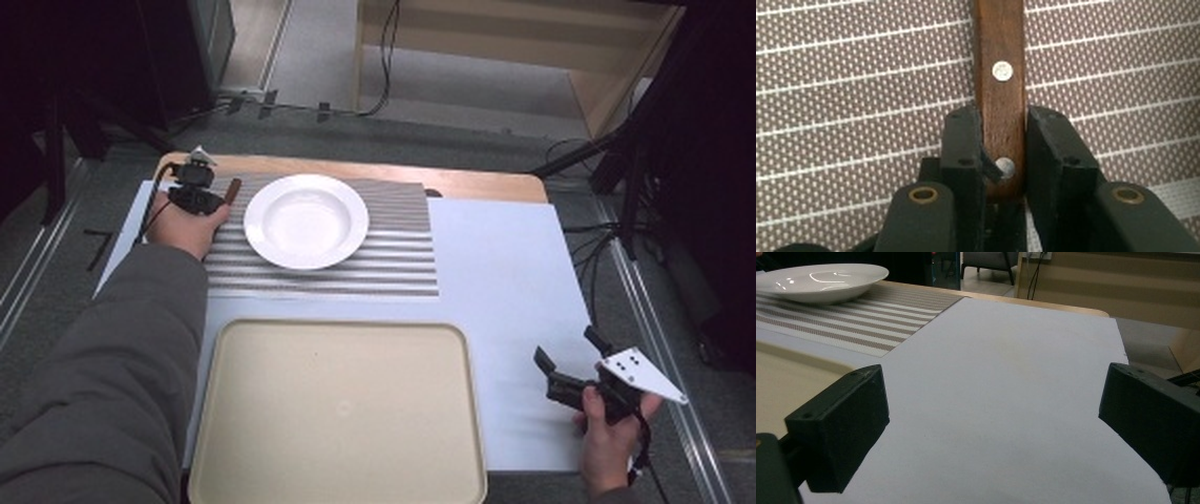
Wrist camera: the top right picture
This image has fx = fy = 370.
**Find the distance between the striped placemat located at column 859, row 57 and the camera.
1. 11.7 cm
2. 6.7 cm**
1.

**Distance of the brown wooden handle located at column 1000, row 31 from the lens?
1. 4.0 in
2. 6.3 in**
1.

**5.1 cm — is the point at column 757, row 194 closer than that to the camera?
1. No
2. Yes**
1.

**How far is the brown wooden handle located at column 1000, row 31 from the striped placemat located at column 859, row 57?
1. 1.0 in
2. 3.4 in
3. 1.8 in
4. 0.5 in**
3.

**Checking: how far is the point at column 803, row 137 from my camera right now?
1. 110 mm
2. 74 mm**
1.

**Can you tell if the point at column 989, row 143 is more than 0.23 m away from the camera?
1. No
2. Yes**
1.

